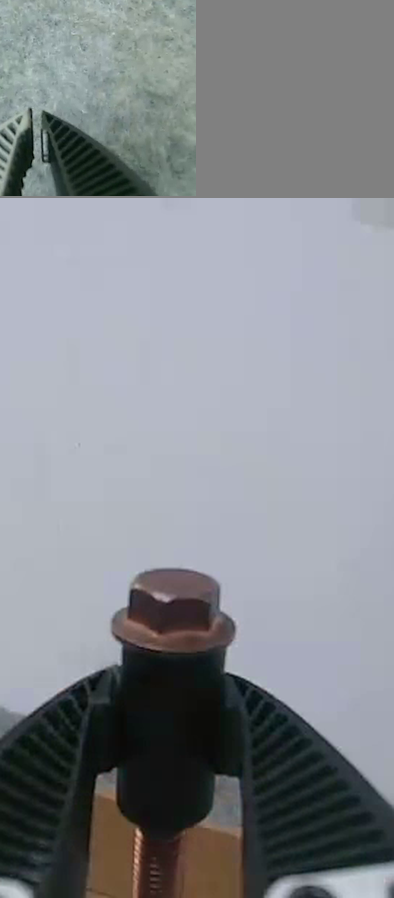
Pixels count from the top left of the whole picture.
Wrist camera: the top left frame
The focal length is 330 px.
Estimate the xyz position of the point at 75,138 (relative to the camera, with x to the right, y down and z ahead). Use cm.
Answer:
(-0.8, 1.3, 11.0)

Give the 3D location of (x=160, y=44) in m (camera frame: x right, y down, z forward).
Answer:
(0.041, -0.035, 0.221)

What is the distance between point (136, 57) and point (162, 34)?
2.9 centimetres

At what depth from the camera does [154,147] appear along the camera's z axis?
18.8cm

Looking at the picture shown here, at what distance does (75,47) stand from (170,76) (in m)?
0.06

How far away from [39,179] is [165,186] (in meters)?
0.07

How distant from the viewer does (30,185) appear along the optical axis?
0.17 m

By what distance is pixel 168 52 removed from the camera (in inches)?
8.64

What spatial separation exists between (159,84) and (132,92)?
0.060ft

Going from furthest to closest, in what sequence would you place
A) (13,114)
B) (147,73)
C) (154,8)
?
(154,8) > (147,73) > (13,114)

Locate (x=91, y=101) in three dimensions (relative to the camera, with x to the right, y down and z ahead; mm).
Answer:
(-4, 2, 192)

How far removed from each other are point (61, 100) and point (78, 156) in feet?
0.29

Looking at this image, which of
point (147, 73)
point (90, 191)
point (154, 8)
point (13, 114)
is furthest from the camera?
point (154, 8)

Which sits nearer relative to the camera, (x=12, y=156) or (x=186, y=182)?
(x=12, y=156)

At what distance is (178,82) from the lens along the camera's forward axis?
0.690 ft

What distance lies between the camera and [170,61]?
0.22 metres

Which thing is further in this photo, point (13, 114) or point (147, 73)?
point (147, 73)

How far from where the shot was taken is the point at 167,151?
0.19m

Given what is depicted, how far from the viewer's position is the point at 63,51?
0.668ft

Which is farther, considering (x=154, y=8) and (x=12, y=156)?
(x=154, y=8)

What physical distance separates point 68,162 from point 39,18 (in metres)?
0.14

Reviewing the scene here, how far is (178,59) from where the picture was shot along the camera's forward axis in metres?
0.22

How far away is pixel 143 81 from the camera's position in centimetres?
20.6
